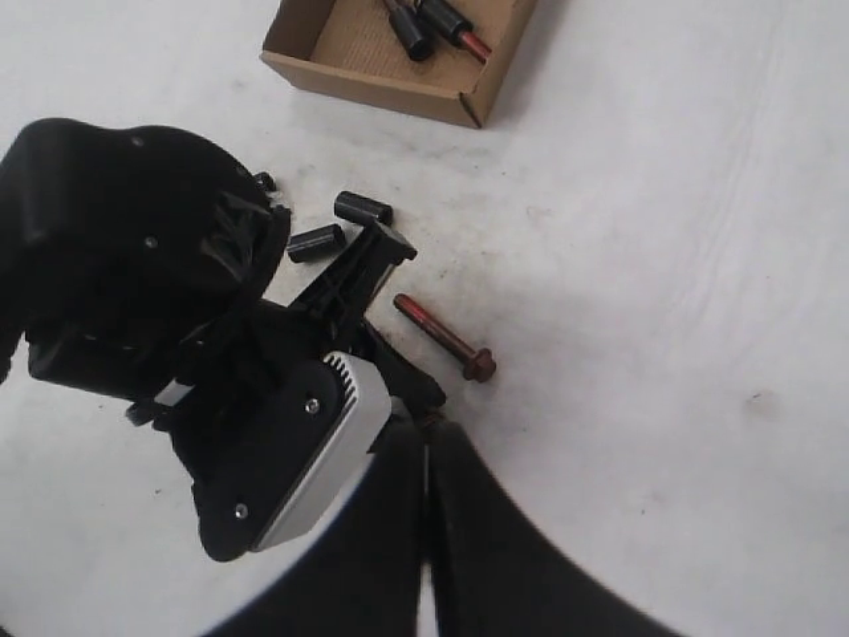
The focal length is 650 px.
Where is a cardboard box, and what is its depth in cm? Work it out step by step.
Pixel: (372, 81)
Opposite edges: (268, 63), (510, 63)
Size in pixels = 510 − 268 = 242 px
Actual size ≈ 15.6 cm
Depth = focal length × actual size ÷ size in pixels = 650 × 15.6 ÷ 242 = 41.9 cm
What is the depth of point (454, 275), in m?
0.378
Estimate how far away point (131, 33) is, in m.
0.536
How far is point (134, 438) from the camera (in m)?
0.427
